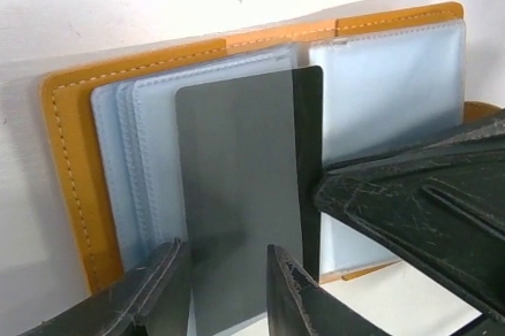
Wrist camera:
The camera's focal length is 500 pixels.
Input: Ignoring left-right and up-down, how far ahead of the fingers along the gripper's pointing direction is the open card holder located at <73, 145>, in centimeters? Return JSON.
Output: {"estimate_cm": 1.1}
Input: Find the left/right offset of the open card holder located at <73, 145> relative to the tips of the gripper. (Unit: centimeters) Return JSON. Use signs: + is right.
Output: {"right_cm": -3.9}
